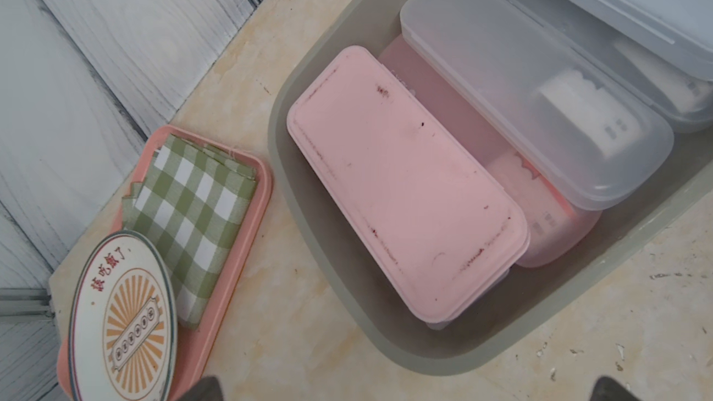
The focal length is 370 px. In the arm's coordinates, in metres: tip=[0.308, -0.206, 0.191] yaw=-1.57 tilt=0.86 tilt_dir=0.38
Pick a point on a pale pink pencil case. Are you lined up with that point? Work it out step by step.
Pale pink pencil case: at (442, 229)
Where the gripper would land, going straight down: (482, 340)
Gap right in the picture ≈ -0.020 m
Gap up in the picture ≈ 0.059 m
Picture right, in the arm's axes = (cos(yaw), sin(yaw)) = (cos(-1.57), sin(-1.57)) = (0.001, -1.000)
Picture up, in the arm's axes = (-sin(yaw), cos(yaw)) = (1.000, 0.001)
Move = gap right * picture right + gap up * picture up = -0.020 * (0.001, -1.000) + 0.059 * (1.000, 0.001) = (0.059, 0.020) m
Goal = tip + move = (0.308, -0.206) + (0.059, 0.020) = (0.367, -0.186) m
Distance to move = sqrt(0.059^2 + 0.020^2) = 0.062 m
Lined up (within 0.02 m)? 0.062 >= 0.02, so no
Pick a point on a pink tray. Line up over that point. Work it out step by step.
Pink tray: at (196, 341)
Where the gripper would land, going straight down: (482, 340)
Gap right in the picture ≈ -0.279 m
Gap up in the picture ≈ -0.014 m
Picture right, in the arm's axes = (cos(yaw), sin(yaw)) = (cos(-1.57), sin(-1.57)) = (0.001, -1.000)
Picture up, in the arm's axes = (-sin(yaw), cos(yaw)) = (1.000, 0.001)
Move = gap right * picture right + gap up * picture up = -0.279 * (0.001, -1.000) + (-0.014) * (1.000, 0.001) = (-0.014, 0.279) m
Goal = tip + move = (0.308, -0.206) + (-0.014, 0.279) = (0.294, 0.073) m
Distance to move = sqrt((-0.014)^2 + 0.279^2) = 0.279 m
Lined up to begin with (within 0.02 m)? 0.279 >= 0.02, so no
